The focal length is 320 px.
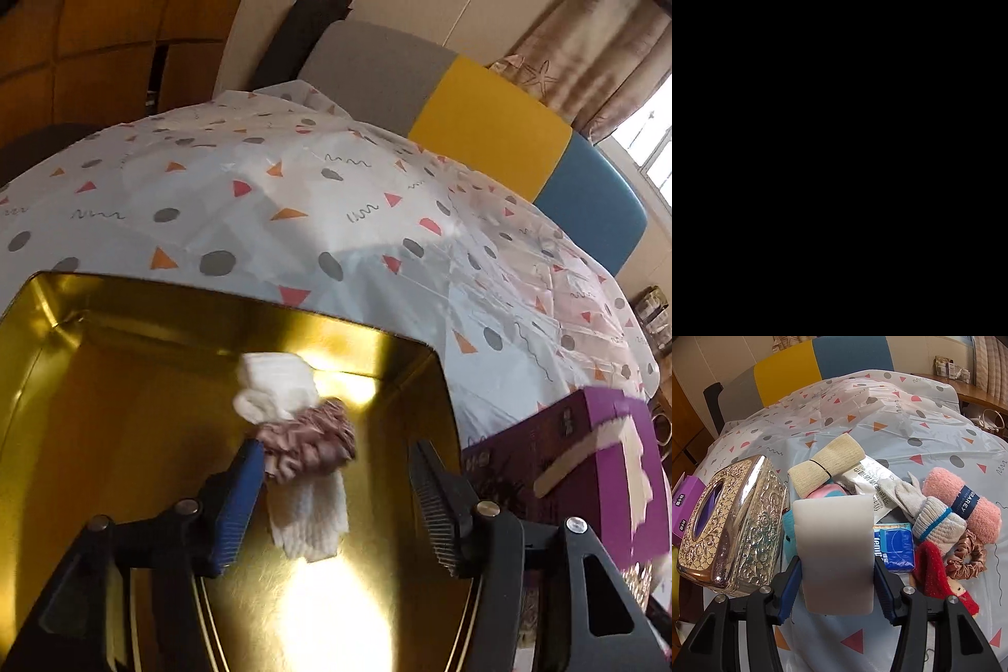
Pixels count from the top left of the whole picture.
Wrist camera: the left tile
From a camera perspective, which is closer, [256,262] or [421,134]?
[256,262]

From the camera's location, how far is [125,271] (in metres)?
0.216

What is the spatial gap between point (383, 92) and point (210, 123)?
475 mm

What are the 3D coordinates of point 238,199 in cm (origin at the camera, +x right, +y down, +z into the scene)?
(-10.4, -15.0, 31.0)

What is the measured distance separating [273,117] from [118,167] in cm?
35.6

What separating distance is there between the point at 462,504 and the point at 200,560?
7.0 cm

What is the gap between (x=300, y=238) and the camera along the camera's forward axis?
28.7 centimetres

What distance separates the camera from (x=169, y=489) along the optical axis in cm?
14.0

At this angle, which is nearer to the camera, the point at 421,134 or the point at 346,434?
the point at 346,434

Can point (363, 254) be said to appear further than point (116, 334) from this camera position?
Yes

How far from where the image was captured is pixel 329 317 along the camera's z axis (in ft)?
0.605

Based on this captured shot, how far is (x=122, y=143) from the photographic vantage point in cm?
34.7

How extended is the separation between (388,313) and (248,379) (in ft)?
0.547

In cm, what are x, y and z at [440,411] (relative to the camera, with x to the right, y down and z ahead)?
(6.2, 4.4, 17.8)

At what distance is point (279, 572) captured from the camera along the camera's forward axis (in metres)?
0.132

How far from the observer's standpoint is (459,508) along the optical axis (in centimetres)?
7.2

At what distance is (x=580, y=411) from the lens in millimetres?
125
